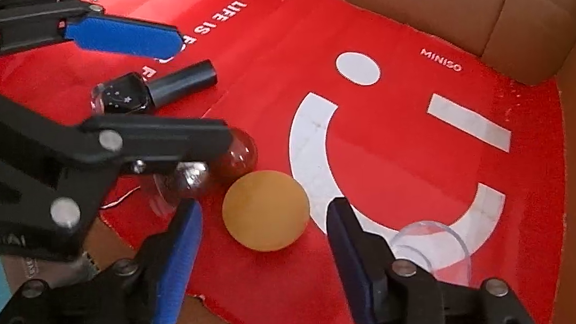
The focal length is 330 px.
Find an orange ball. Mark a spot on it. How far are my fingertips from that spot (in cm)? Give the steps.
Where the fingertips would meet: at (265, 213), depth ≈ 12.9 cm
Orange ball: at (265, 211), depth ≈ 13.2 cm
Ahead = object depth - fingertip depth = 13.2 - 12.9 = 0.3 cm
Right of the fingertips ≈ 0.0 cm
Down from the fingertips ≈ 0.0 cm
Total distance = sqrt(ahead^2 + right^2 + down^2) = sqrt(0.3^2 + 0.0^2 + 0.0^2) = 0.3 cm
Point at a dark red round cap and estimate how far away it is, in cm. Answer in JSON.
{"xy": [240, 154], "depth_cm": 14.4}
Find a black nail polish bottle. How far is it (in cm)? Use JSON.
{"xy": [150, 89], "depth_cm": 17.9}
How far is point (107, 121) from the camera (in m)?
0.087
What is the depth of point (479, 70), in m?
0.215
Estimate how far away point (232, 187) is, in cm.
13.8
